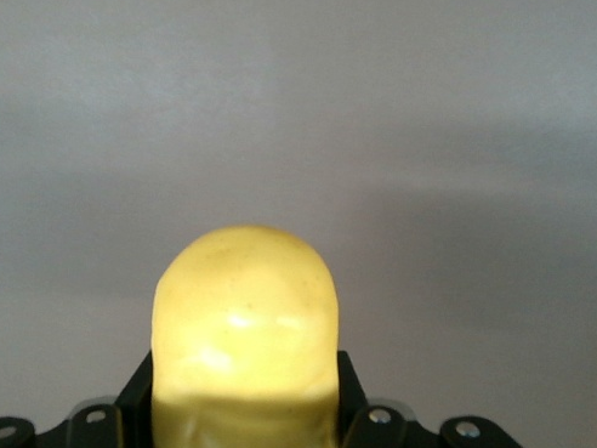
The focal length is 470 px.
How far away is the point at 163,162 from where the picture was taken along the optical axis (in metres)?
0.341

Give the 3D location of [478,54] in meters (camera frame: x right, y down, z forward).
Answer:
(0.116, -0.110, 0.306)

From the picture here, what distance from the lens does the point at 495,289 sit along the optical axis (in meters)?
0.338

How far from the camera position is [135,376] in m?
0.136

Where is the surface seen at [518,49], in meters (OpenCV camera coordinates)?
(0.141, -0.112, 0.303)

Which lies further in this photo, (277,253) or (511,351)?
(511,351)

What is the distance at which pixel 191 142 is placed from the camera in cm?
33.6

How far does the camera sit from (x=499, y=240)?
33.1 centimetres

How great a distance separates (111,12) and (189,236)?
6.63 inches

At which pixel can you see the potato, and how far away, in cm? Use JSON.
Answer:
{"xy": [244, 356], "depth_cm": 12.6}

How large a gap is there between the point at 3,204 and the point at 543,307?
414mm

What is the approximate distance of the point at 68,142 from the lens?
0.345 meters

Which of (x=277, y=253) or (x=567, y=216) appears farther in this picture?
(x=567, y=216)

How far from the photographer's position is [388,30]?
1.009 feet

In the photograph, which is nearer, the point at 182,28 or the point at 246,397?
the point at 246,397

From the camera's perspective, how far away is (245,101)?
32.6 centimetres

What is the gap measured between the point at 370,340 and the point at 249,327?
0.247 meters

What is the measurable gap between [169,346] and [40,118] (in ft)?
0.944
